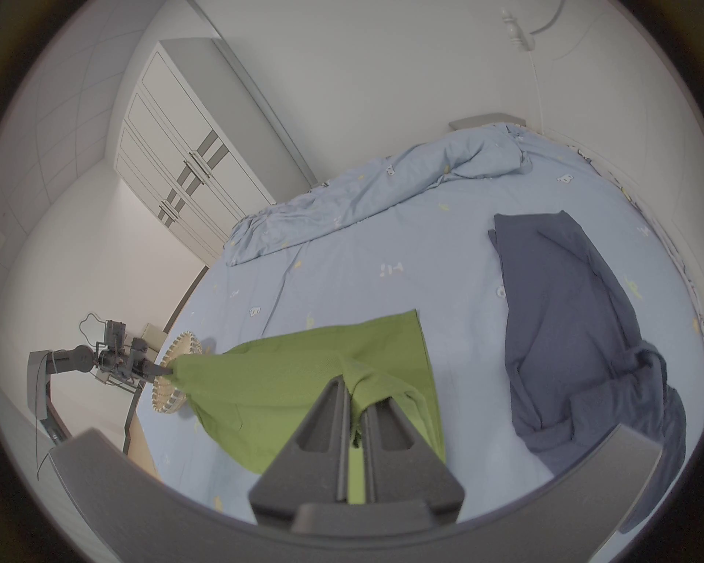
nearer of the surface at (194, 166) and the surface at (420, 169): the surface at (420, 169)
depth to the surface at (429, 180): 0.508 meters
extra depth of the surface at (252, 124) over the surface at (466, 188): 0.571 meters
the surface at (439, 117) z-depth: 0.963 meters
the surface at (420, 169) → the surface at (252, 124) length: 1.300 meters
